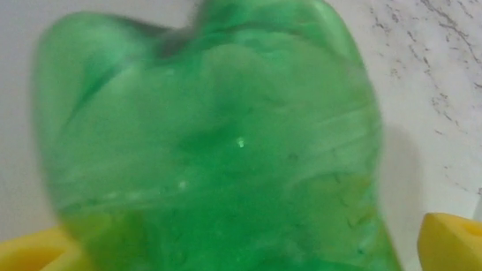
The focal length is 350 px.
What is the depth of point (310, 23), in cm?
10.8
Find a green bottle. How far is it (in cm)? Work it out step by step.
Position in the image: (209, 149)
Opposite edges: (52, 203), (380, 141)
Size in the image = sqrt((380 - 52)^2 + (203 - 141)^2) = 334 px
Actual size: about 9.8 cm
Depth = focal length * actual size / size in the image = 350 * 9.8 / 334 = 10.3 cm
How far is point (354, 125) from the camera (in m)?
0.113
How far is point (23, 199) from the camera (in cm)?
8.5
